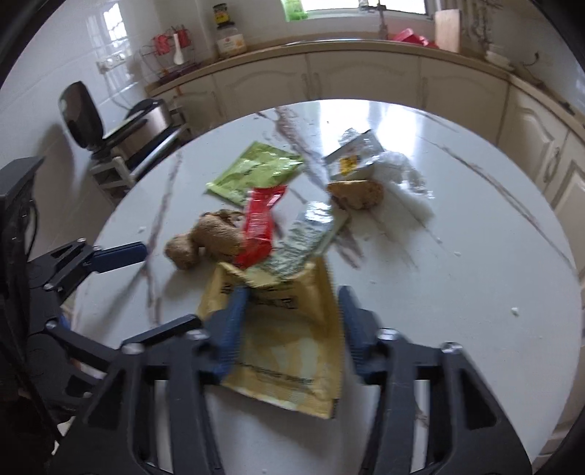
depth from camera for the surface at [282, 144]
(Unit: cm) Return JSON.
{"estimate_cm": 25.7}
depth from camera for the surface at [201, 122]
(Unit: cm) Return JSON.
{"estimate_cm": 95.9}
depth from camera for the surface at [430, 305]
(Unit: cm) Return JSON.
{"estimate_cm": 11.2}
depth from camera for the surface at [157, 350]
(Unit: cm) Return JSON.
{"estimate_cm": 6.9}
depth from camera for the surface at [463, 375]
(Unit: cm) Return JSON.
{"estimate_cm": 5.1}
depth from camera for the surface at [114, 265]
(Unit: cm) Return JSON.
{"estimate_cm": 15.0}
